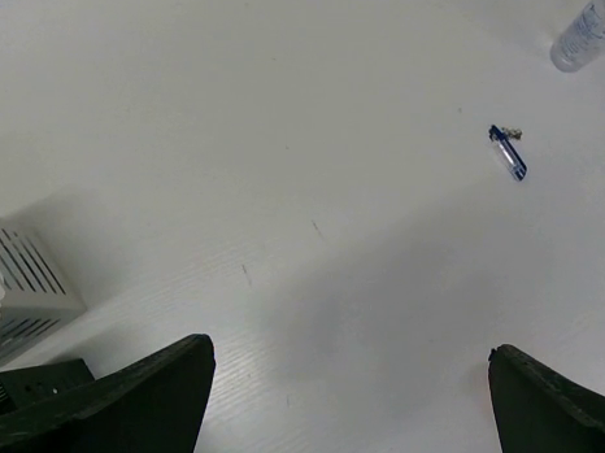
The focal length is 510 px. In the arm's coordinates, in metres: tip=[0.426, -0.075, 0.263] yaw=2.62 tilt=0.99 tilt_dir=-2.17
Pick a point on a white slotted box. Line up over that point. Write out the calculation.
White slotted box: at (13, 283)
Where the gripper would land: (327, 348)
Gap right in the image ≈ -0.188 m
Gap up in the image ≈ 0.037 m
Image right, in the arm's axes = (cos(yaw), sin(yaw)) = (cos(2.62), sin(2.62)) = (-0.867, 0.498)
Image up, in the arm's axes = (-sin(yaw), cos(yaw)) = (-0.498, -0.867)
Move = gap right × image right + gap up × image up = -0.188 × (-0.867, 0.498) + 0.037 × (-0.498, -0.867) = (0.145, -0.126) m
Goal = tip + move = (0.426, -0.075) + (0.145, -0.126) = (0.571, -0.201) m
Distance to move = √(0.145² + (-0.126)²) = 0.192 m
Lined up to begin with (within 0.02 m)? 0.192 ≥ 0.02, so no
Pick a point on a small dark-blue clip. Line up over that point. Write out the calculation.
Small dark-blue clip: at (509, 151)
Where the gripper would land: (327, 348)
Gap right in the image ≈ 0.147 m
Gap up in the image ≈ 0.162 m
Image right, in the arm's axes = (cos(yaw), sin(yaw)) = (cos(2.62), sin(2.62)) = (-0.867, 0.498)
Image up, in the arm's axes = (-sin(yaw), cos(yaw)) = (-0.498, -0.867)
Move = gap right × image right + gap up × image up = 0.147 × (-0.867, 0.498) + 0.162 × (-0.498, -0.867) = (-0.208, -0.067) m
Goal = tip + move = (0.426, -0.075) + (-0.208, -0.067) = (0.218, -0.142) m
Distance to move = √((-0.208)² + (-0.067)²) = 0.219 m
Lined up to begin with (within 0.02 m)? 0.219 ≥ 0.02, so no
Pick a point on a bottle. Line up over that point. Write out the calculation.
Bottle: at (596, 24)
Where the gripper would land: (327, 348)
Gap right in the image ≈ 0.191 m
Gap up in the image ≈ 0.236 m
Image right, in the arm's axes = (cos(yaw), sin(yaw)) = (cos(2.62), sin(2.62)) = (-0.867, 0.498)
Image up, in the arm's axes = (-sin(yaw), cos(yaw)) = (-0.498, -0.867)
Move = gap right × image right + gap up × image up = 0.191 × (-0.867, 0.498) + 0.236 × (-0.498, -0.867) = (-0.283, -0.109) m
Goal = tip + move = (0.426, -0.075) + (-0.283, -0.109) = (0.143, -0.184) m
Distance to move = √((-0.283)² + (-0.109)²) = 0.303 m
Lined up to begin with (within 0.02 m)? 0.303 ≥ 0.02, so no
